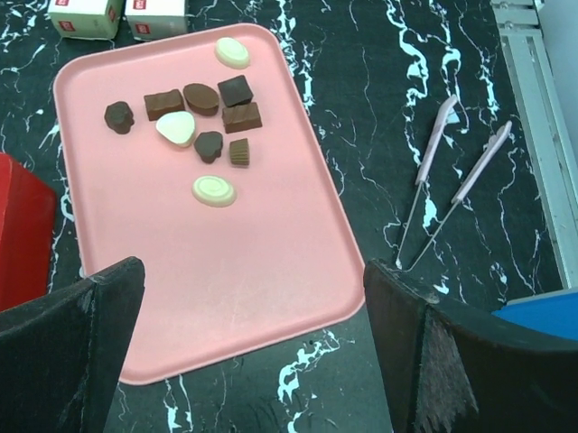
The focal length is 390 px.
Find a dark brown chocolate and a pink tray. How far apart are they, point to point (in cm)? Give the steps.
Dark brown chocolate: at (163, 103), depth ≈ 36.0 cm
Pink tray: at (254, 265), depth ≈ 33.2 cm
Gap in the image plane ≈ 16.9 cm
Depth gap = 36.0 - 33.2 = 2.8 cm
Distance = √(gap in the image plane² + depth gap²) = √(16.9² + 2.8²) = 17.1 cm
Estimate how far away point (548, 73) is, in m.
0.43
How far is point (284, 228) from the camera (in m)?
0.34
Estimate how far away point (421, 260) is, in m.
0.34
